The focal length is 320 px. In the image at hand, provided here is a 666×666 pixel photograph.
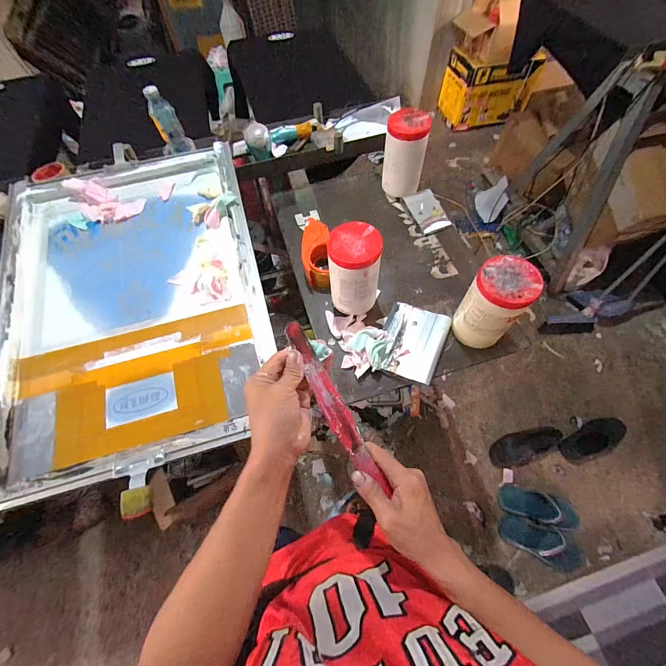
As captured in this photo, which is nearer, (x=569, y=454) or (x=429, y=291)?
(x=429, y=291)

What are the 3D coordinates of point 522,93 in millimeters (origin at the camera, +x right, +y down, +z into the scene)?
(1238, -1569, 2094)

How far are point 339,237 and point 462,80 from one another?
2.19 meters

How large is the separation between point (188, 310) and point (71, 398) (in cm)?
26.2

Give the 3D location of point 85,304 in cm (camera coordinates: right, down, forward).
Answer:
(-52.5, -6.0, 68.1)

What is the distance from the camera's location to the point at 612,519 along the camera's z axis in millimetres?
1217

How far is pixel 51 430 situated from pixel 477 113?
8.812ft

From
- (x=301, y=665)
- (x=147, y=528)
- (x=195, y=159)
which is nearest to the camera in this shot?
(x=301, y=665)

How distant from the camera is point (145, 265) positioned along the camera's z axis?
28.09 inches

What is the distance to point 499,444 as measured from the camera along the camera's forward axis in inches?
53.37

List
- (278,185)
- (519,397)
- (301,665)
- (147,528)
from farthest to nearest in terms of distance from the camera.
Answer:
(519,397), (147,528), (278,185), (301,665)

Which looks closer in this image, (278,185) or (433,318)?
(433,318)

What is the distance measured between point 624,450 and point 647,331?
2.017 ft

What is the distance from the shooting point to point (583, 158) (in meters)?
1.34

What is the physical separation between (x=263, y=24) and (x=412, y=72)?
1049 millimetres

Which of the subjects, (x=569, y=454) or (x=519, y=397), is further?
(x=519, y=397)

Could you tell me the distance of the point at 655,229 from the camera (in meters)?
1.23

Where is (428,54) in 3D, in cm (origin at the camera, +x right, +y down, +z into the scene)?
(61.0, -177.6, 204.2)

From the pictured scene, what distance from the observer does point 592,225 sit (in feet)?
4.57

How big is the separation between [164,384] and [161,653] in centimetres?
41.1

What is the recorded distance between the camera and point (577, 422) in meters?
1.39

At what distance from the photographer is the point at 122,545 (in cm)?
122.7

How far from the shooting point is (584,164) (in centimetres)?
135.6
